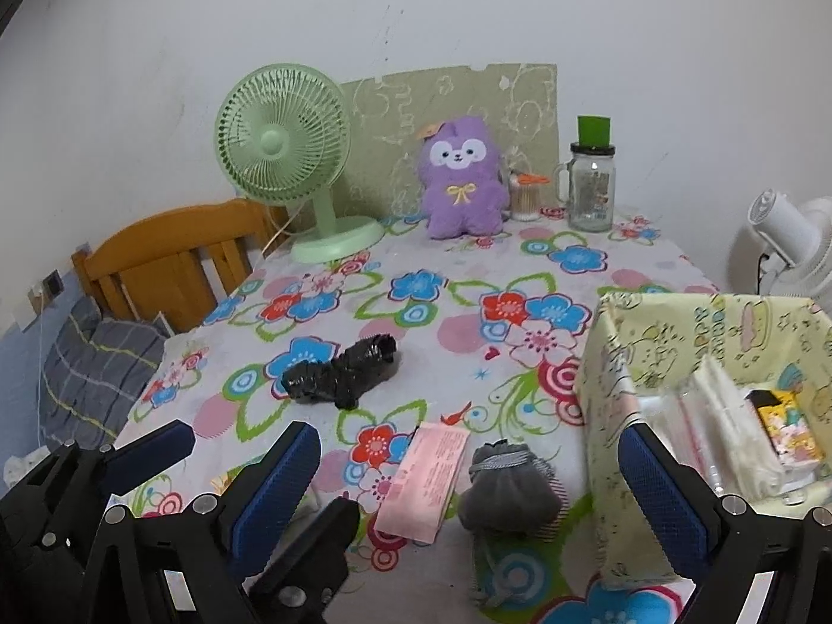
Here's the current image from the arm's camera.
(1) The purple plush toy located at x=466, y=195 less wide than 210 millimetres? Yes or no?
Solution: Yes
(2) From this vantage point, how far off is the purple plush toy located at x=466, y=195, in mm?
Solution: 541 millimetres
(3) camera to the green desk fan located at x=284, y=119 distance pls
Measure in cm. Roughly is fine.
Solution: 39 centimetres
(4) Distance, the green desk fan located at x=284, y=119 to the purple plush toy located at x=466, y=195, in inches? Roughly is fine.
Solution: 12 inches
